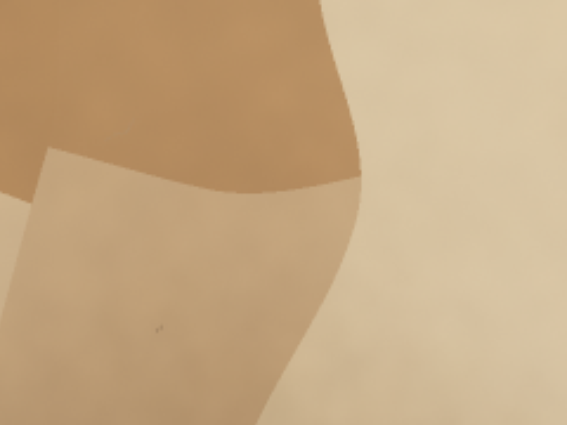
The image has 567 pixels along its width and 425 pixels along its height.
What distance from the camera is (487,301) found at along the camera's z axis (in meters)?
0.198

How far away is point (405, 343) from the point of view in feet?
0.656

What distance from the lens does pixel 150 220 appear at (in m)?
0.217

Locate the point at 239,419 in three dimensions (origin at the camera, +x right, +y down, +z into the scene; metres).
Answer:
(-0.008, 0.039, 0.204)

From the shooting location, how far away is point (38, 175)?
8.85 inches

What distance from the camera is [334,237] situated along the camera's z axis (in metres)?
0.207

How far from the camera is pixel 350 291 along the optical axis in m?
0.204

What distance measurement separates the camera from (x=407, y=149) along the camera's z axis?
208 mm

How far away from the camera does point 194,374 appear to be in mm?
208

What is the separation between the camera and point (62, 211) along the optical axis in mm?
222
